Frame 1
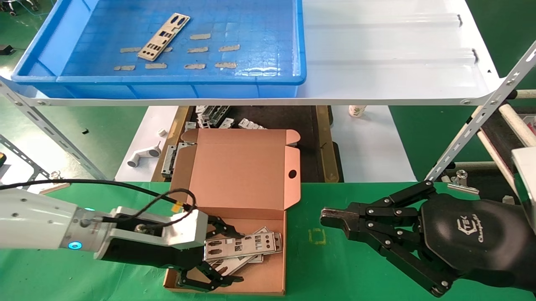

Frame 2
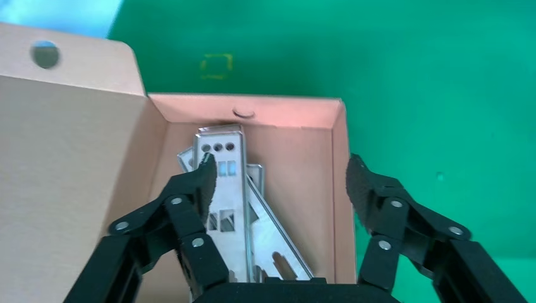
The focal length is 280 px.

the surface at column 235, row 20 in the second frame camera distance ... 39.3 centimeters
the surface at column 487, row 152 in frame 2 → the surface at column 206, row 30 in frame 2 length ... 37.9 centimeters
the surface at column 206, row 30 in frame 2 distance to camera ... 39.0 centimeters
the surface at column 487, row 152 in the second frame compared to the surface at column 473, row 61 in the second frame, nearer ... the surface at column 487, row 152 in the second frame
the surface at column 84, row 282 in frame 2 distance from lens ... 7.9 centimeters
